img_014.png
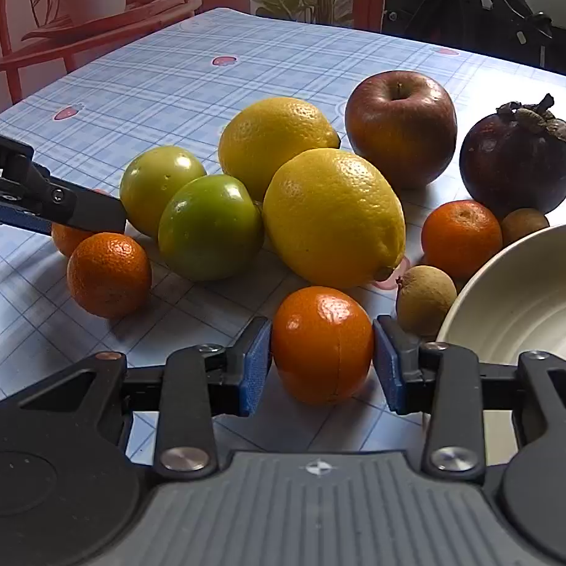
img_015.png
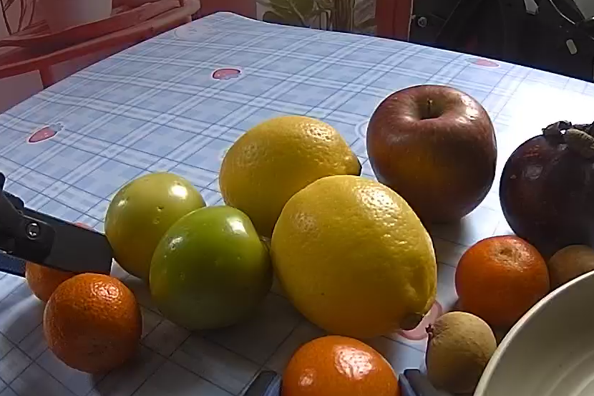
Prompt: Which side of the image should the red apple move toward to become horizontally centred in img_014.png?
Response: left

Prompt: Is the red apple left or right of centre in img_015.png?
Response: right

